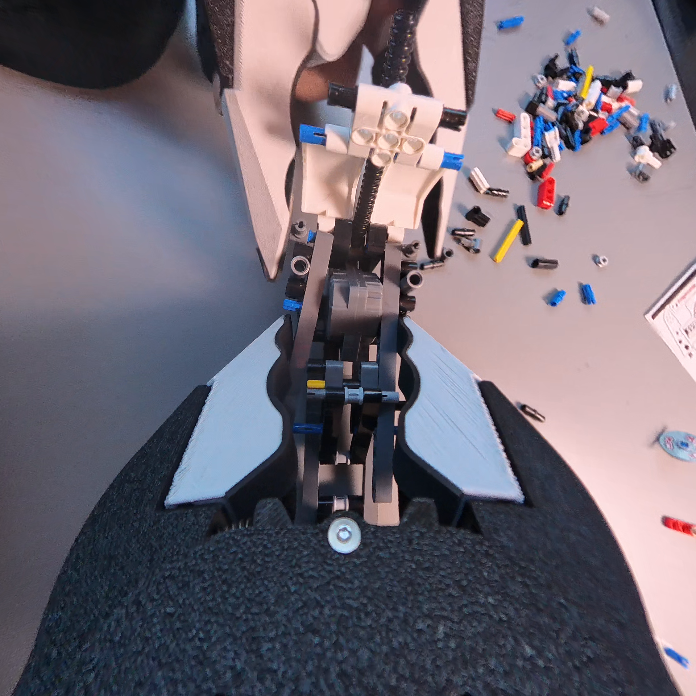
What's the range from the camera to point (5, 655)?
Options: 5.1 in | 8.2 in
5.1 in

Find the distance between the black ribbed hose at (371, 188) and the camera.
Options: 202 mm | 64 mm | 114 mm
114 mm

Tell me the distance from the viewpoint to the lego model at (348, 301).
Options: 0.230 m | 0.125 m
0.125 m

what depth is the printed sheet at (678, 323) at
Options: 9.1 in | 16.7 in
9.1 in

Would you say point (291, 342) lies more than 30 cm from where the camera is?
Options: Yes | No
No

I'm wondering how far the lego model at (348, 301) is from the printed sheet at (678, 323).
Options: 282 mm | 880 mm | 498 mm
282 mm

